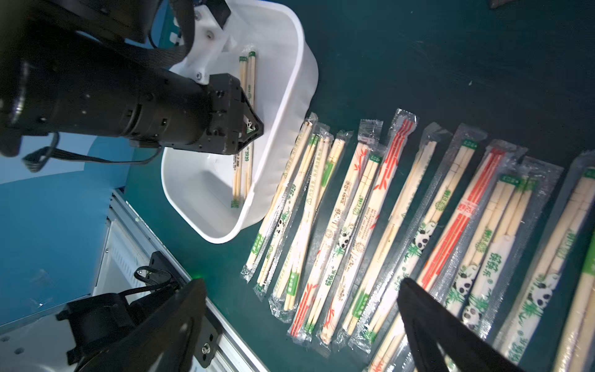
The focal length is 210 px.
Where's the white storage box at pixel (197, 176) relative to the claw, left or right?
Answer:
left
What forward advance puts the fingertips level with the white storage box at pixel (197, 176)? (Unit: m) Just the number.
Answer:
0.222
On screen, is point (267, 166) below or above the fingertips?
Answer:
above
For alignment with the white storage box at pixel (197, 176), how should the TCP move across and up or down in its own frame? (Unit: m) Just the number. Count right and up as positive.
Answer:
(-0.155, -0.053)
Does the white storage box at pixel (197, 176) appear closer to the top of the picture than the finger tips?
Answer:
yes
